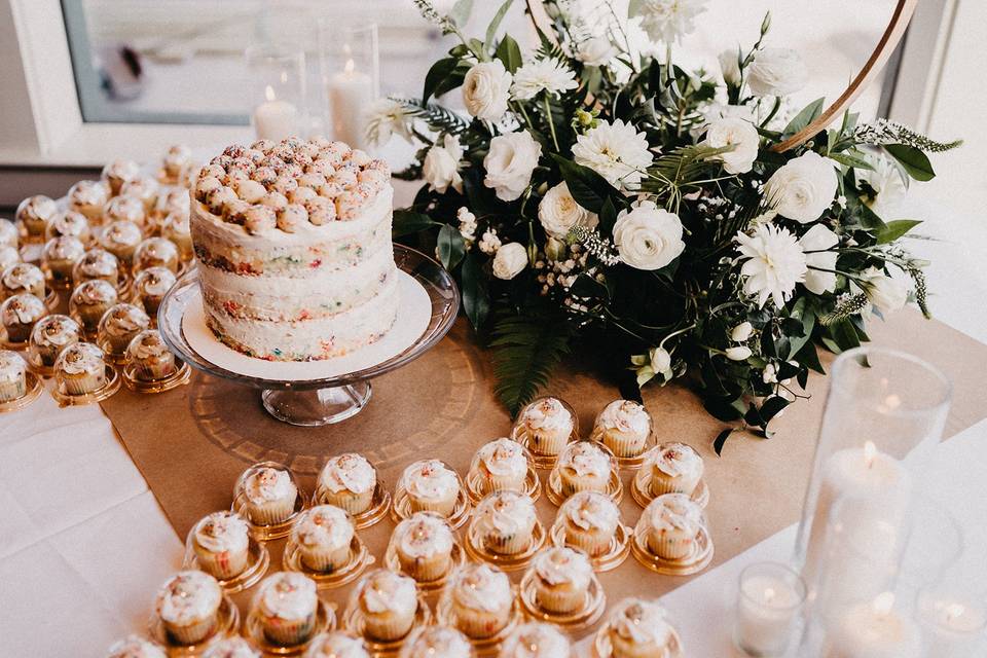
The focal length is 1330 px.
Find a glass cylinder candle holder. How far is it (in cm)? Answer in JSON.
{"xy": [871, 443], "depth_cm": 98.8}
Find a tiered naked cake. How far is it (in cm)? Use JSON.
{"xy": [296, 249], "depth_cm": 111.4}
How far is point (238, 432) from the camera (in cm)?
122.6
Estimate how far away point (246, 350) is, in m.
1.170
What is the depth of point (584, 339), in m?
1.336
